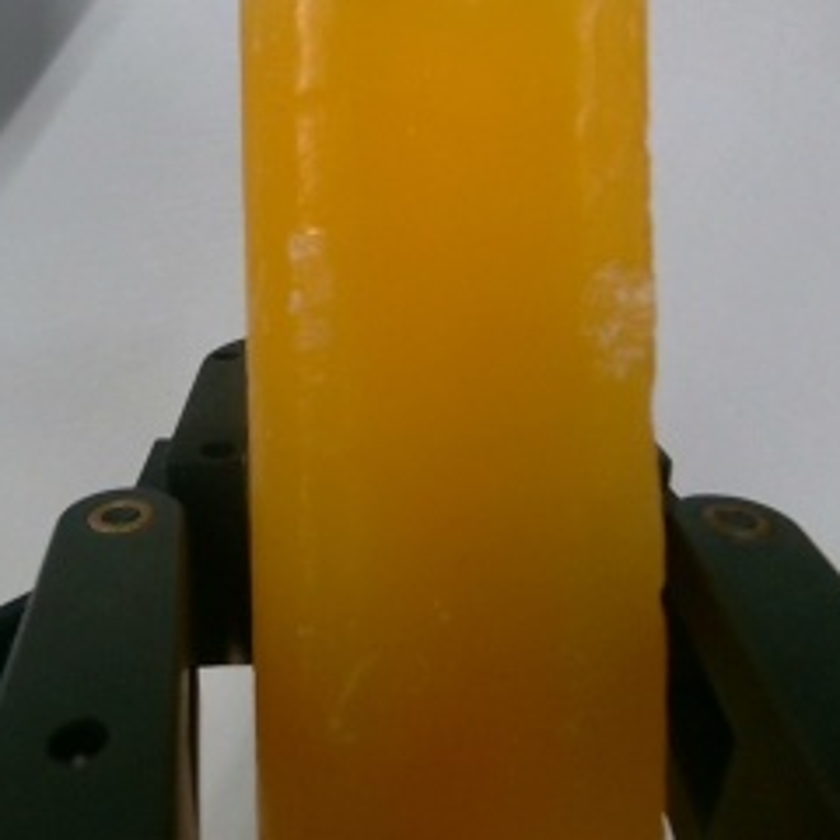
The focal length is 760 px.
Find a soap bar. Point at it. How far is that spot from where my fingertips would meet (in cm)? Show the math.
Where the fingertips would meet: pixel (369, 387), depth ≈ 10.8 cm
Soap bar: pixel (456, 481), depth ≈ 6.9 cm
Ahead = object depth − fingertip depth = 6.9 − 10.8 = -3.9 cm
Right of the fingertips ≈ 0.6 cm
Down from the fingertips ≈ 1.0 cm
Distance = √(ahead² + right² + down²) = √((-3.9)² + 0.6² + 1.0²) = 4.1 cm
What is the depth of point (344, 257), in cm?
6.9
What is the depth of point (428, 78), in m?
0.068
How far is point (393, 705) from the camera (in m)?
0.069
